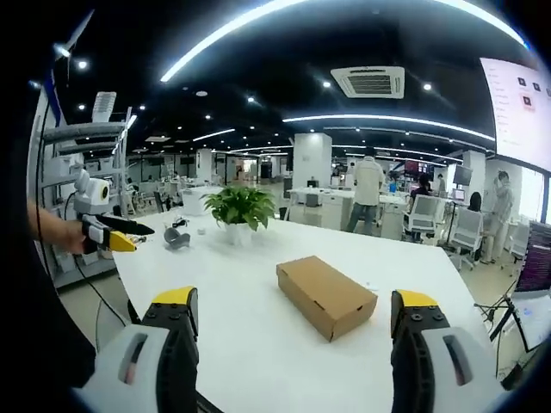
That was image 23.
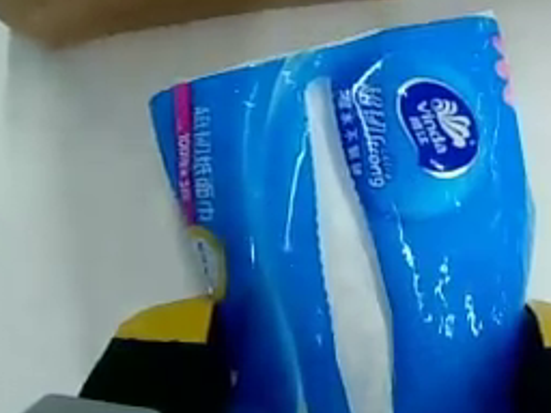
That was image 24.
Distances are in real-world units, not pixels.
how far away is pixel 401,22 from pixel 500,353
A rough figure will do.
12cm.

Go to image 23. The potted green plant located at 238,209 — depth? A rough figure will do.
87cm.

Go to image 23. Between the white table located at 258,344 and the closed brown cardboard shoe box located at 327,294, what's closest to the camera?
The white table.

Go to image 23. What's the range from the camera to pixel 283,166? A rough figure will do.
607cm.

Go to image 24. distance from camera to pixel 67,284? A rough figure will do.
18cm.

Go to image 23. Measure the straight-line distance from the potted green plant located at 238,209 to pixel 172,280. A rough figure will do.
47cm.

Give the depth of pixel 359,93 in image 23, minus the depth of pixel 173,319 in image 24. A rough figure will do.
215cm.

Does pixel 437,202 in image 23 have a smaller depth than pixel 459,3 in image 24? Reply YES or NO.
NO.

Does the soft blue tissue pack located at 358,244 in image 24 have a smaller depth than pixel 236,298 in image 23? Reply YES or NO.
YES.

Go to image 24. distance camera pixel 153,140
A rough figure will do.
17cm.

